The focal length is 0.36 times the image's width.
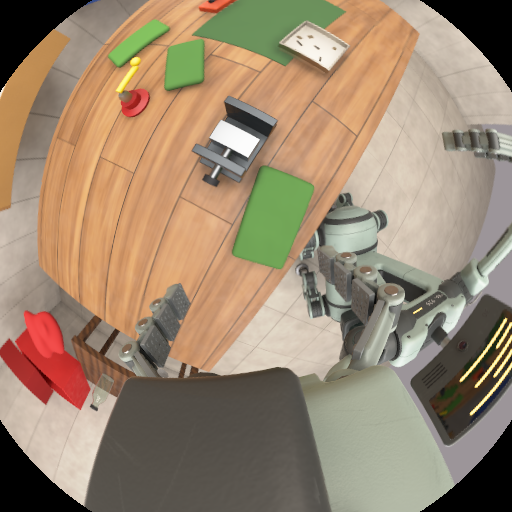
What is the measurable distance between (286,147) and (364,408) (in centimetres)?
39.4

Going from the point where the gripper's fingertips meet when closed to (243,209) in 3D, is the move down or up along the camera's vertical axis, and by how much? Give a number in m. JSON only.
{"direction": "up", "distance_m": 0.114}

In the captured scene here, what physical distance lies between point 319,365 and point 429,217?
1924mm

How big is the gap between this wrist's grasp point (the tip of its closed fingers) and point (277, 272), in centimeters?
28.4

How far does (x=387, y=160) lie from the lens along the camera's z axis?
3.173ft

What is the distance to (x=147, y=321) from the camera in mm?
99

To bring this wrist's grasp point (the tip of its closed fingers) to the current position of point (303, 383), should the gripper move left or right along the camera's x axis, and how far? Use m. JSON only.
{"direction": "right", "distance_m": 0.018}

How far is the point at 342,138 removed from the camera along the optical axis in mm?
316

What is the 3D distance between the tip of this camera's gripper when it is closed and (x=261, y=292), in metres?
0.305

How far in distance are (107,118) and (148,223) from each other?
31.1 centimetres

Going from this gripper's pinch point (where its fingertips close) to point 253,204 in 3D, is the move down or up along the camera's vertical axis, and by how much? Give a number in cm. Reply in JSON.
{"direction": "up", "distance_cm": 11.7}

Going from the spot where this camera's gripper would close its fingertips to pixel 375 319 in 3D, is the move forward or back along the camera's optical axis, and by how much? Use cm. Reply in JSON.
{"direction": "back", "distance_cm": 8.7}

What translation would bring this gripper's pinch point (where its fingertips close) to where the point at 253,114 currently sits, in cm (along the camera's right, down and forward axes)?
(0.1, -23.2, 7.1)

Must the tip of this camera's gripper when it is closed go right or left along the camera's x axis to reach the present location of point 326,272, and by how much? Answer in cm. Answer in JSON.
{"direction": "right", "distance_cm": 5.8}

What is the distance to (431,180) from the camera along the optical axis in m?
1.012

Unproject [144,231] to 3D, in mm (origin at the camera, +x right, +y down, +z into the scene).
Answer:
(-259, -57, 368)

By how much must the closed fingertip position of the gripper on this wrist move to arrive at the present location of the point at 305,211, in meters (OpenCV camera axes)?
(0.106, -0.109, 0.209)

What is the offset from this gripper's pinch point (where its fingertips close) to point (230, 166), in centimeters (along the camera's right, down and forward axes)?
(-3.3, -15.2, 10.1)

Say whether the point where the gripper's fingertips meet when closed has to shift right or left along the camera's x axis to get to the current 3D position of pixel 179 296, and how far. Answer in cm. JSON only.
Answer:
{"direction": "left", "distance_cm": 5.7}

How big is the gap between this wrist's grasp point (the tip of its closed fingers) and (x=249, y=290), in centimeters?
29.9
